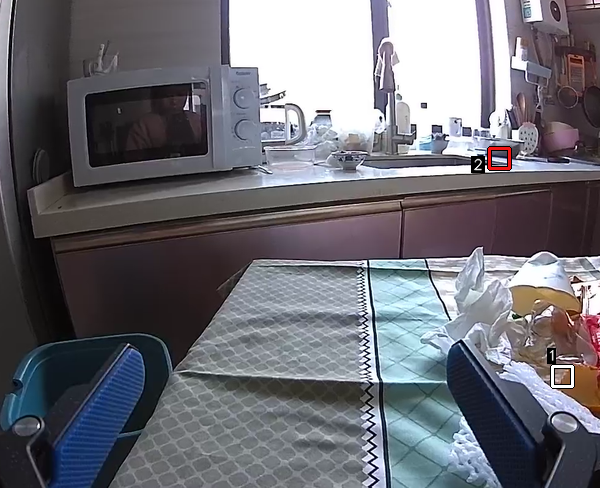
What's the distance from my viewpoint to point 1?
9.8 in
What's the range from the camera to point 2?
55.5 in
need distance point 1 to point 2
55.2 in
